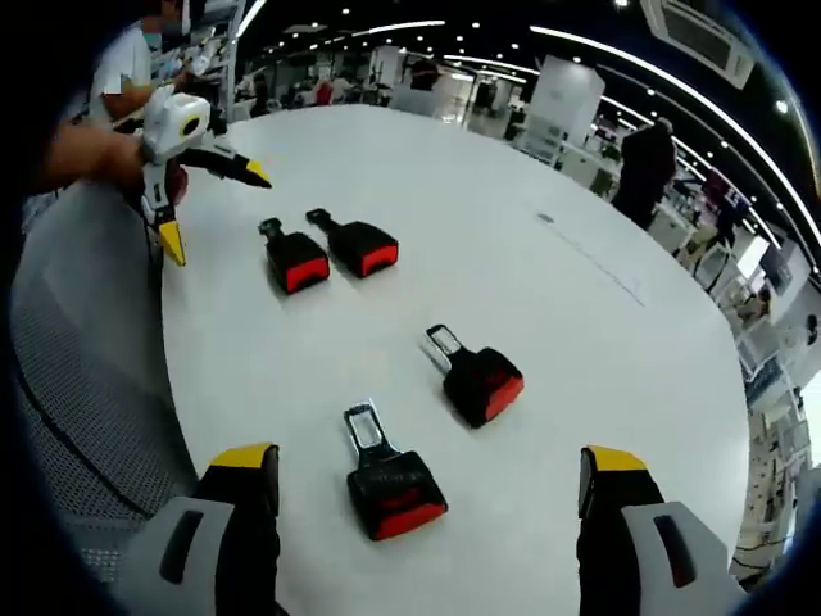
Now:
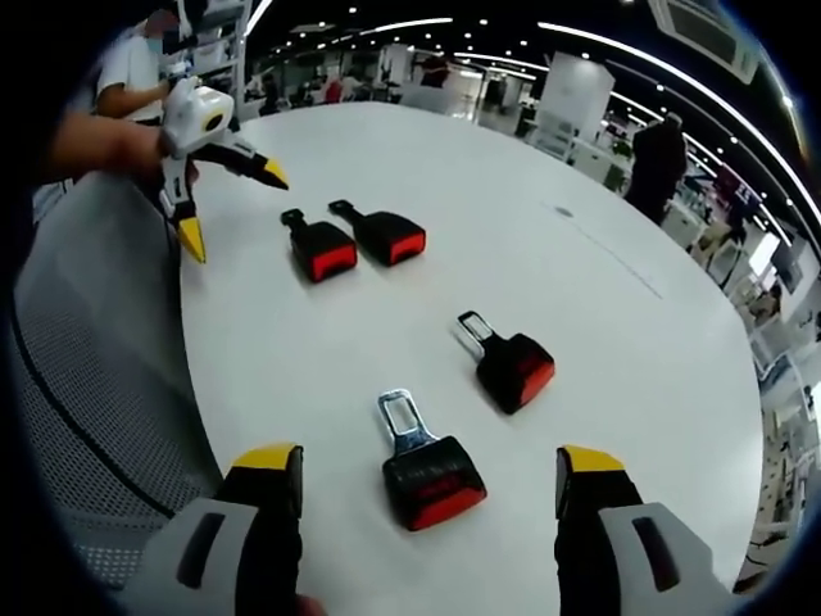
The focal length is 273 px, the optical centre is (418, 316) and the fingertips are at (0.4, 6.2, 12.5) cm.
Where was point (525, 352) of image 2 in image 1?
[493, 366]
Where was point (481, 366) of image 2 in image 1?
[448, 380]
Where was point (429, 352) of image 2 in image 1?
[396, 365]
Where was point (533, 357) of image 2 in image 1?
[500, 371]
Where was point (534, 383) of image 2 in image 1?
[501, 398]
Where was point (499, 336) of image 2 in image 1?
[467, 350]
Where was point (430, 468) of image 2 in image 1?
[393, 481]
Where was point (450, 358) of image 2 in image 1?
[418, 371]
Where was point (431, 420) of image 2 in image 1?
[394, 434]
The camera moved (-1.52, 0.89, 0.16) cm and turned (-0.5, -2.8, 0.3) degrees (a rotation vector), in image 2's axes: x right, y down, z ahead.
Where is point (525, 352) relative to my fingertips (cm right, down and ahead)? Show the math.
In image 1: (493, 366)
Lens distortion: too large to triangulate
Depth ≈ 18.8 cm
Right of the camera ≈ 7.8 cm
Down from the camera ≈ 2.6 cm
Offset = (right, down, depth) - fingertips = (7.8, 2.6, 18.8) - (0.4, 6.2, 12.5) = (7.4, -3.6, 6.3) cm
Between the fingers? no
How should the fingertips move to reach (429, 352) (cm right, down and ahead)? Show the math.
In image 1: (396, 365)
Lens distortion: small
With the camera's turn undone = (396, 365) rotated by (0.5, 2.8, -0.3) degrees = (410, 362)
Shift in x = 410 - 429 = -19 px
Pixels from centre = 410 - 418 = -8 px
Depth = (focal length · move right - pixels from centre · move ahead) / shift = (273 · (-1.52) - (-8) · 0.16) / (-19) = (-414.96 - (-1.28)) / (-19) = -413.68 / (-19) = 21.8 cm
Right of the camera = (x - centre x) · depth / focal length = (429 - 418) · 21.8 / 273 = 0.9 cm
Down from the camera = (y - centre y) · depth / focal length = (352 - 316) · 21.8 / 273 = 2.9 cm
Offset = (right, down, depth) - fingertips = (0.9, 2.9, 21.8) - (0.4, 6.2, 12.5) = (0.5, -3.3, 9.3) cm
Between the fingers? no
